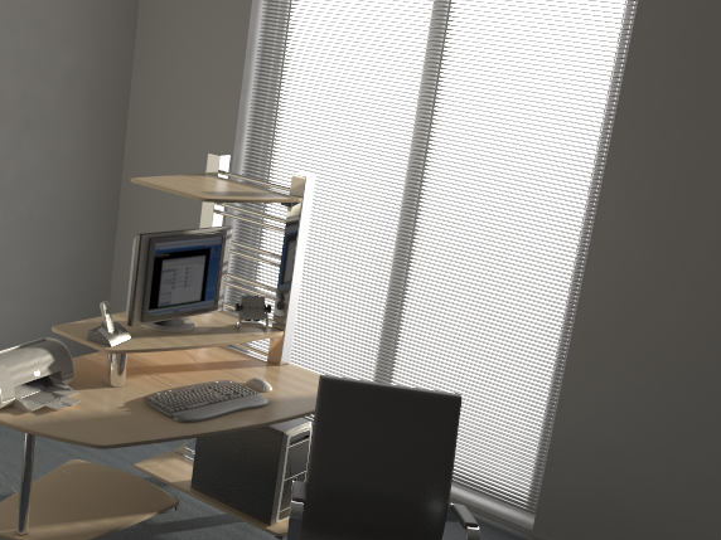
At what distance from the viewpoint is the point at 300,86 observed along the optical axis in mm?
5708

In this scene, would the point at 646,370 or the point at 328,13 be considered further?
the point at 328,13

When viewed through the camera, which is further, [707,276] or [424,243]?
[424,243]

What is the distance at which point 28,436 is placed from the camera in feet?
12.6

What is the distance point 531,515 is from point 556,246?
1285 millimetres

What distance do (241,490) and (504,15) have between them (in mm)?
2452

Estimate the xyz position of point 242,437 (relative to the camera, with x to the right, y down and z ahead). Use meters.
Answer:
(-0.50, 0.70, 4.68)

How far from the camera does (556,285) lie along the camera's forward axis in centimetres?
509

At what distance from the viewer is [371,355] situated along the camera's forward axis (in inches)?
223

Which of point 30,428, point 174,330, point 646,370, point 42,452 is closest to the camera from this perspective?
point 30,428

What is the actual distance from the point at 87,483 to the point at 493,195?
2.29m

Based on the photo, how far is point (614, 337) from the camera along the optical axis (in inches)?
193

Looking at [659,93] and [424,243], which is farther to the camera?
[424,243]

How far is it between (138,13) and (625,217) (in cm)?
298

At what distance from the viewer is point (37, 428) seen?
3.77 metres

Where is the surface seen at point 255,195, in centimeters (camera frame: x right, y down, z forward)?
(-43, -30, 454)

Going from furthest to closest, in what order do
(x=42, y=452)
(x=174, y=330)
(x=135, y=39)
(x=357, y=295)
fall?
(x=135, y=39) > (x=357, y=295) > (x=42, y=452) > (x=174, y=330)

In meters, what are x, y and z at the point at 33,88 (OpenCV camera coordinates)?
(-1.69, -0.94, 5.67)

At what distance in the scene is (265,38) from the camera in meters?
5.89

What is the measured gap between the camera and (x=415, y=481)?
12.4 feet

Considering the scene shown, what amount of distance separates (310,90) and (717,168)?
7.06 ft

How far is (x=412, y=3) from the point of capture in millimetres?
5308

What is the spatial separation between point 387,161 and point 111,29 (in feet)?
5.84
